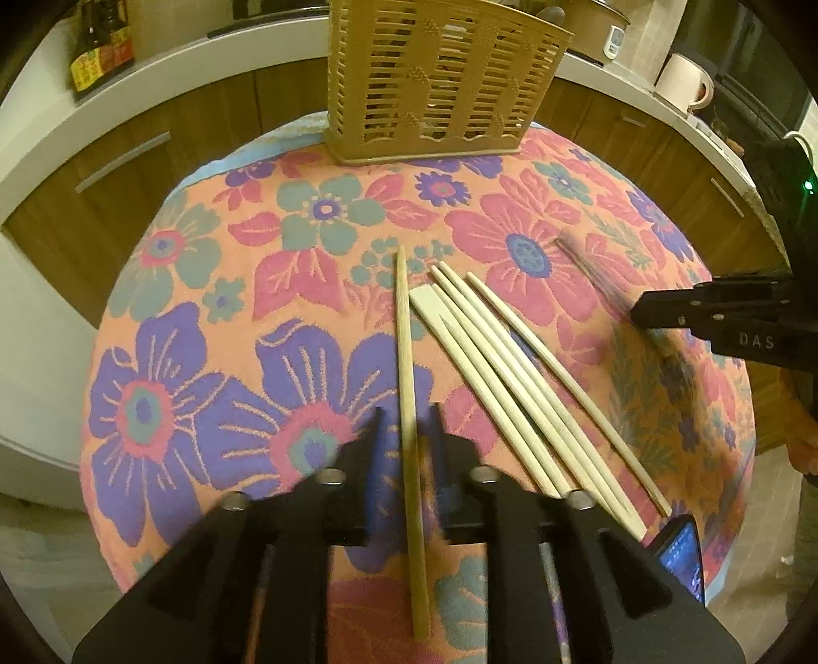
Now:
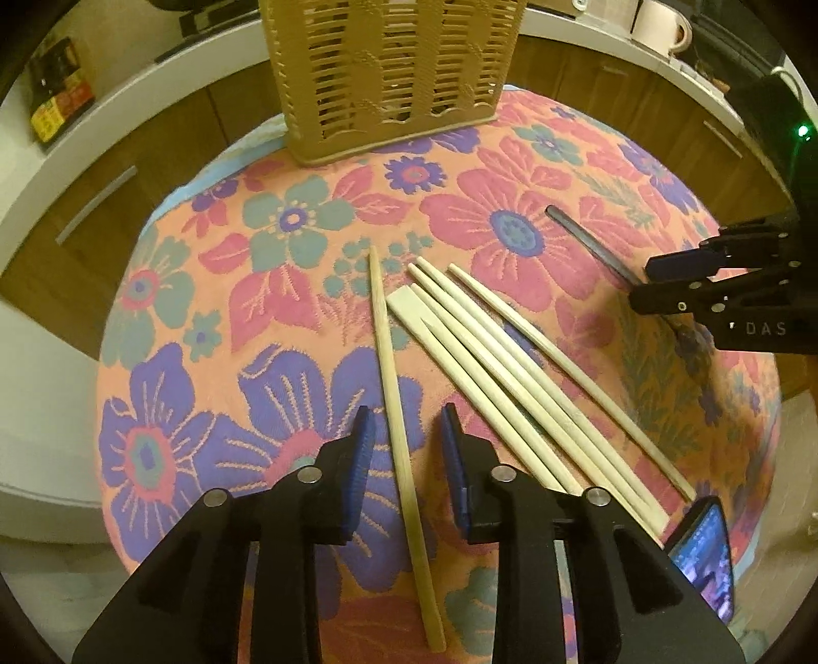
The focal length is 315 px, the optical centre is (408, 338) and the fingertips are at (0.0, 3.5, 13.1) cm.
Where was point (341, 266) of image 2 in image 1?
[369, 258]
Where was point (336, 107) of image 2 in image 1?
[382, 114]
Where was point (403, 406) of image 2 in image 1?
[415, 391]
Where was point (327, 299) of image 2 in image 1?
[353, 285]
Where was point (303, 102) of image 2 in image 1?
[354, 104]
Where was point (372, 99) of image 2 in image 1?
[415, 114]
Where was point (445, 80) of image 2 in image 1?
[481, 109]
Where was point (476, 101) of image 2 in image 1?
[504, 132]
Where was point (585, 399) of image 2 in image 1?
[577, 408]
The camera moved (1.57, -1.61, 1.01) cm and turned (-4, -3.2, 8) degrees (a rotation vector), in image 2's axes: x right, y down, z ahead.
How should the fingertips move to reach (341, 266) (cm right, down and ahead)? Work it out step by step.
In image 1: (369, 258)
Lens distortion: small
Without the rotation = (369, 258) rotated by (4, 3.2, -8) degrees = (374, 240)
Parallax in x = 374 - 341 = 33 px
Pixels from centre = 374 - 408 = -34 px
Depth = (focal length * move right - pixels from centre * move ahead) / parallax = (315 * 1.57 - (-34) * 1.01) / 33 = (494.55 - (-34.34)) / 33 = 528.89 / 33 = 16.0 cm
Right of the camera ~ -3.5 cm
Down from the camera ~ -3.8 cm
From the fingertips = (right, down, depth) - fingertips = (-3.5, -3.8, 16.0) - (0.0, 3.5, 13.1) = (-3.5, -7.3, 2.9) cm
Between the fingers? no
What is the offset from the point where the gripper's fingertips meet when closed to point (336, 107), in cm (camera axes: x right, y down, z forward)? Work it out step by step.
In image 1: (382, 114)
Lens distortion: too large to triangulate
Estimated depth ~ 16.2 cm
Right of the camera ~ -4.8 cm
Down from the camera ~ -15.3 cm
From the fingertips = (right, down, depth) - fingertips = (-4.8, -15.3, 16.2) - (0.0, 3.5, 13.1) = (-4.8, -18.8, 3.1) cm
Between the fingers? no
